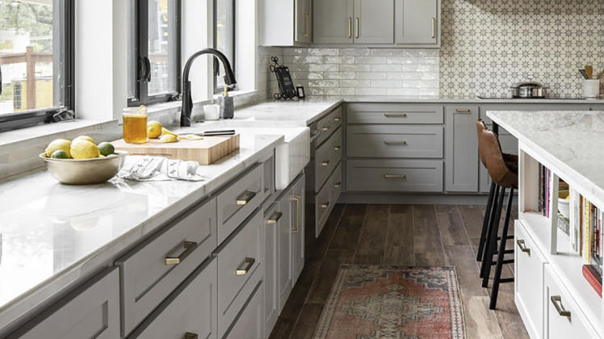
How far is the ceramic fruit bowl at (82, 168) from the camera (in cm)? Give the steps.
Endpoints: (46, 168), (121, 164)
True span ≈ 19.4 cm
Apparent span = √((121 − 46)² + (168 − 164)²) = 75 px
Focal length ≈ 840 px
Depth = focal length × true span / apparent span = 840 × 19.4 / 75 = 217.3 cm
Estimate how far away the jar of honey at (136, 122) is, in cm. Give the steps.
Endpoints: (134, 107), (134, 144)
True span ≈ 12.4 cm
Apparent span = 144 − 107 = 37 px
Depth = focal length × true span / apparent span = 840 × 12.4 / 37 = 281.5 cm
